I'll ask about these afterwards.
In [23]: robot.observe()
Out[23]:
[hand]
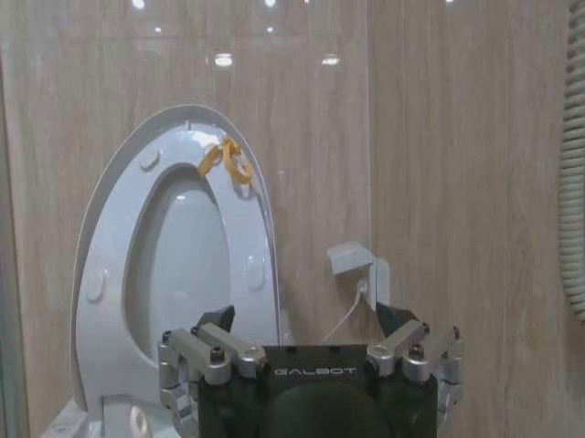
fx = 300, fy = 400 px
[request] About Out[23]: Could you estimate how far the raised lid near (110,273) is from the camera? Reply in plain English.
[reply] About 55.3 centimetres from the camera.
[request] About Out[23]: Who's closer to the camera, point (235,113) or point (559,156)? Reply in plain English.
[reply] I'd say point (559,156).
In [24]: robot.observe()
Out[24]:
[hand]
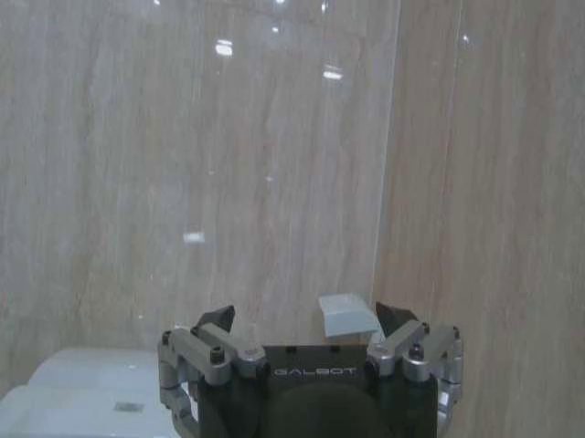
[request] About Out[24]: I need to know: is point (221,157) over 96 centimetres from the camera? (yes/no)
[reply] No.
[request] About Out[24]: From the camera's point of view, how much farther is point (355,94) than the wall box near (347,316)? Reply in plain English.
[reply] 11.5 centimetres farther.
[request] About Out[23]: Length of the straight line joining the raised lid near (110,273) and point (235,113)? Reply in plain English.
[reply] That's roughly 49.0 centimetres.
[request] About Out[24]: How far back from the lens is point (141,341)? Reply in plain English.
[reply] That's 70.0 centimetres.
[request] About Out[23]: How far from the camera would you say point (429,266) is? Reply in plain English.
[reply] The camera is 57.1 centimetres from point (429,266).
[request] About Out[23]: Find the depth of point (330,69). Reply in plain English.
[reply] I'd say 89.3 centimetres.
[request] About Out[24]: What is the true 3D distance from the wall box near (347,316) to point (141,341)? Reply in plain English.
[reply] Looks like 48.9 centimetres.
